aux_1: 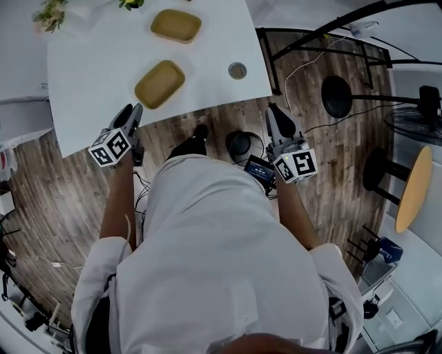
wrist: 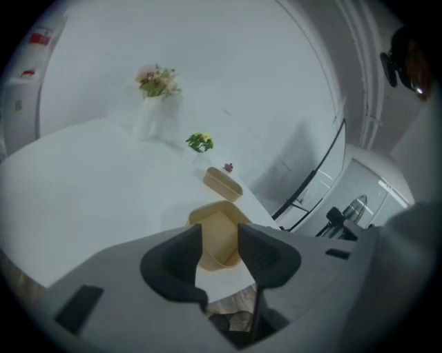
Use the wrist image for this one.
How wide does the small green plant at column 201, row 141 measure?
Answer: 0.103 m
